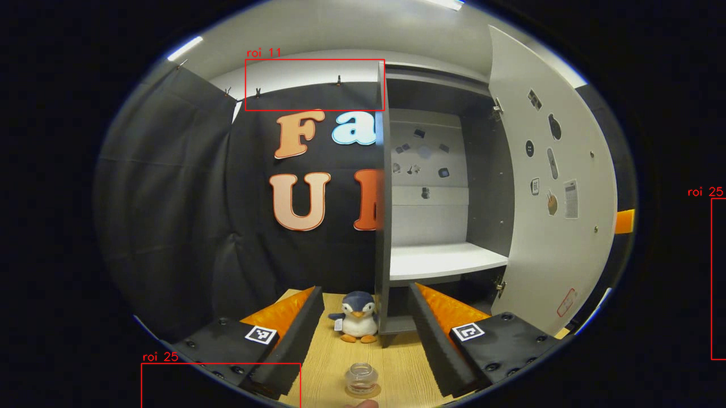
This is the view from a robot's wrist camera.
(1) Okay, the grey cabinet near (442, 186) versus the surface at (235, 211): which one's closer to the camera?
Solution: The grey cabinet near (442, 186).
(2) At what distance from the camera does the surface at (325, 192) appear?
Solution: Approximately 82.8 cm.
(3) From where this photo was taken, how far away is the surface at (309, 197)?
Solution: Approximately 83.8 cm.
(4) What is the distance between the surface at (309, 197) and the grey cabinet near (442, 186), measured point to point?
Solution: Approximately 59.4 cm.
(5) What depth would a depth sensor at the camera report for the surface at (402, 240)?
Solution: Approximately 65.5 cm.
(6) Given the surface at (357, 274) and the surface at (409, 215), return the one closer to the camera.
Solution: The surface at (409, 215).
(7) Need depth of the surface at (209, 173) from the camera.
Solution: Approximately 69.0 cm.
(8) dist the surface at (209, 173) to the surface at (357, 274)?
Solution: Approximately 97.8 cm.
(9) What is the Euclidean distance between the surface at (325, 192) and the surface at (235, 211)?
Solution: Approximately 52.7 cm.
